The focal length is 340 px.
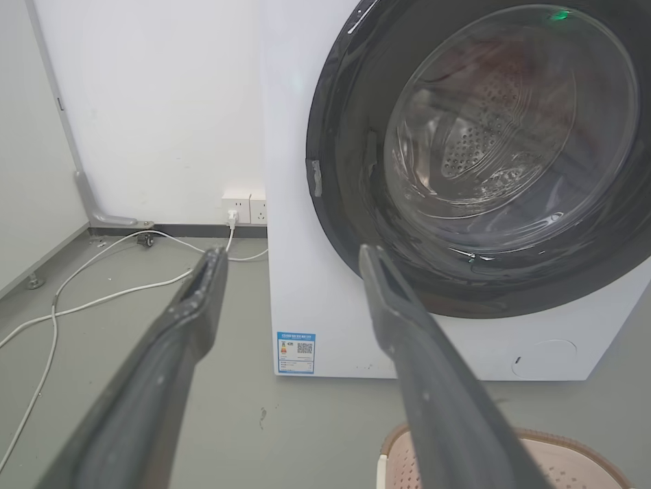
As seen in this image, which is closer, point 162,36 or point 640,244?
point 640,244

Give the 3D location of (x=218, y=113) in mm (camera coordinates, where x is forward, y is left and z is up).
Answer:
(995, 326, 399)

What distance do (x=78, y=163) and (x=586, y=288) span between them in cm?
136.9

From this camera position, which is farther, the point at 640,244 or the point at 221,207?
the point at 221,207

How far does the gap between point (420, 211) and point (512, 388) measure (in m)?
0.47

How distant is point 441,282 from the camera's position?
1.650 feet

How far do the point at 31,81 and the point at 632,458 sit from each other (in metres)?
1.60

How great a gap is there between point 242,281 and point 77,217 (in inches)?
24.77

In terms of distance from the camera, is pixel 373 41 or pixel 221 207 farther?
pixel 221 207

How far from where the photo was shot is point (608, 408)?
675 millimetres

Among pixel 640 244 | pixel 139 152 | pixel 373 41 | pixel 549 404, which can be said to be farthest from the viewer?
pixel 139 152

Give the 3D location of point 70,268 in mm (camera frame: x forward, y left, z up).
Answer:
(1041, 837, -81)

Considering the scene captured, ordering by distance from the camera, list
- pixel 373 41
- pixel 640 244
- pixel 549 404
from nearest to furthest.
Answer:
pixel 373 41
pixel 640 244
pixel 549 404

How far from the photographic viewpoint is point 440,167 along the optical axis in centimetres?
49.4

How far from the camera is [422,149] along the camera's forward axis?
473 mm

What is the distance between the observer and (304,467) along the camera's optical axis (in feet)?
1.85

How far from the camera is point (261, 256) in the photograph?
1.12 meters

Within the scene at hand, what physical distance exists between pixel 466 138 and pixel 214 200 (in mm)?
909

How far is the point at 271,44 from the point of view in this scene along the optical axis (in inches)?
14.51

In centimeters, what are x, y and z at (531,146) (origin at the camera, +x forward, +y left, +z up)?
(47.9, -28.6, 13.6)

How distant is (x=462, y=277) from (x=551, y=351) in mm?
313

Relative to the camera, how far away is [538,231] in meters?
0.50

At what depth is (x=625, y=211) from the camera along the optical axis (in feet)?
1.50
